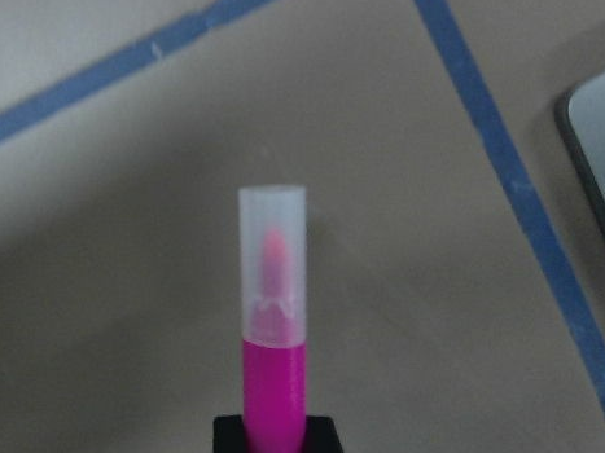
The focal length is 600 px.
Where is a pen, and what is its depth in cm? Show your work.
Pixel: (272, 210)
Opposite edges: (244, 366), (305, 366)
Size in pixels = 305 − 244 = 61 px
Real size ≈ 1.5 cm
Depth = focal length × real size / size in pixels = 600 × 1.5 / 61 = 14.8 cm
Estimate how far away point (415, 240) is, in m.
0.219
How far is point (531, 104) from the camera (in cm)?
21.1
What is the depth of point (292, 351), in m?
0.142
